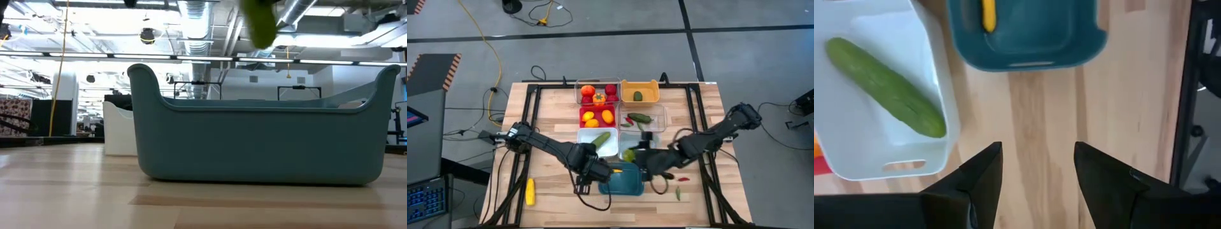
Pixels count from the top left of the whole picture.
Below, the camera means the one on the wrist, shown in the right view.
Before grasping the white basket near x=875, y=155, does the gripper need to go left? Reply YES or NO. YES.
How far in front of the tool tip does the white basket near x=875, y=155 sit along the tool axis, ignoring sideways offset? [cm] 14.5 centimetres.
